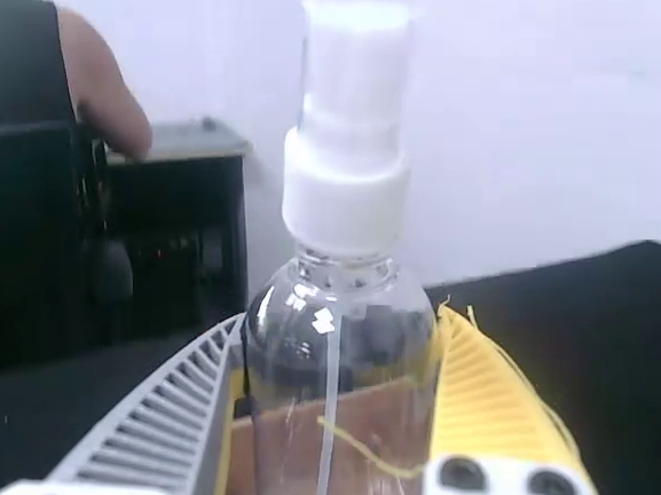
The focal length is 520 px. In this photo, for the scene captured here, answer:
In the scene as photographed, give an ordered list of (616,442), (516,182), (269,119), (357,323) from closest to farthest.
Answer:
(357,323) → (616,442) → (516,182) → (269,119)

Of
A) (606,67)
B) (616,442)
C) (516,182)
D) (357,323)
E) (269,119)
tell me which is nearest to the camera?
(357,323)

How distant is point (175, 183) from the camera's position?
5.687ft

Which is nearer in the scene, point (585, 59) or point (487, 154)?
point (585, 59)

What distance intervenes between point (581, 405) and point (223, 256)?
1544mm

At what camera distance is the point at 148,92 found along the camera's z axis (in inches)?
73.95

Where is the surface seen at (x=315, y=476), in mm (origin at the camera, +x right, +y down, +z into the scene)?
(-3, 49, 114)

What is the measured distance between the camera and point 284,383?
0.358 ft

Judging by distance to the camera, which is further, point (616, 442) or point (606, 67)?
point (606, 67)

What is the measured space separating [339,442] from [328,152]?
6.0 centimetres

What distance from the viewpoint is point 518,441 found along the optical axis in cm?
8.8

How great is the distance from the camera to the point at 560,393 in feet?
1.51

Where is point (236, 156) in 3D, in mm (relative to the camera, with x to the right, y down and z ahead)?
(-314, -305, 1730)

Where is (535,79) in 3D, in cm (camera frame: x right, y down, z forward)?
(32.7, -26.8, 83.4)

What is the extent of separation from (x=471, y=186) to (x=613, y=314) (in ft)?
1.55

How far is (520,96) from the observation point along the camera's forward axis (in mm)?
866

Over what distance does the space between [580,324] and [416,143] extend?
2.227ft

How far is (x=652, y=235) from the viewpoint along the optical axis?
27.82 inches

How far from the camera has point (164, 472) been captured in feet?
0.27

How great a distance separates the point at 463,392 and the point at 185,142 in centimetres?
173.1

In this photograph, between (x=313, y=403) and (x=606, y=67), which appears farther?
(x=606, y=67)

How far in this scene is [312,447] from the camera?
11.2 cm

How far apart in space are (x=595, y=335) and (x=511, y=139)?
44.9 cm
